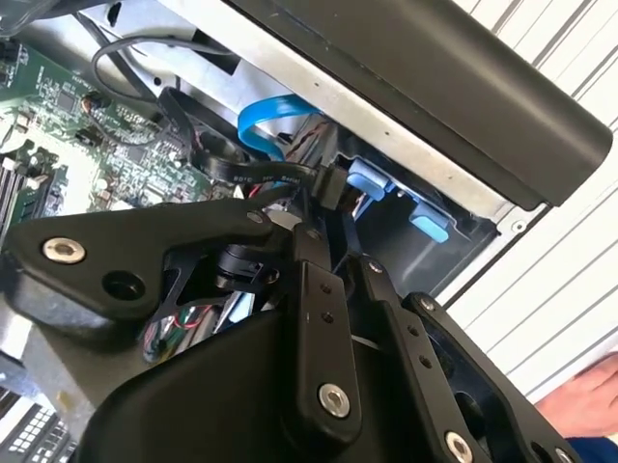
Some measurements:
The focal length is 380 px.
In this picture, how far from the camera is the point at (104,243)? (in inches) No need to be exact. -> 3
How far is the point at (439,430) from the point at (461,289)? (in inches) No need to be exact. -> 4
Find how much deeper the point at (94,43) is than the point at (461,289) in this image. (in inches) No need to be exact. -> 4
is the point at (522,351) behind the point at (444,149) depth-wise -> Yes
